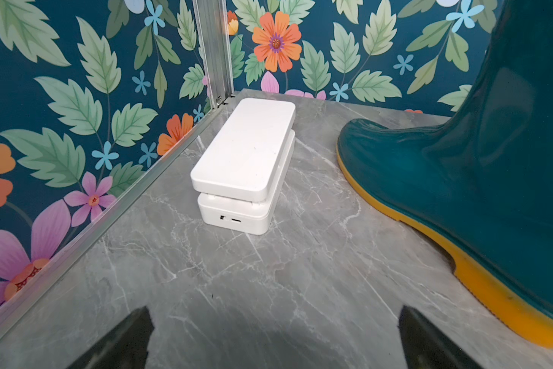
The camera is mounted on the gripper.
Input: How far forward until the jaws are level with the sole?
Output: About 47 mm
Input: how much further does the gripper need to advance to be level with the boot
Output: About 72 mm
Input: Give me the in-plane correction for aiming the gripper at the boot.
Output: 148 mm to the right / 14 mm up
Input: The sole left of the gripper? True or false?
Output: False
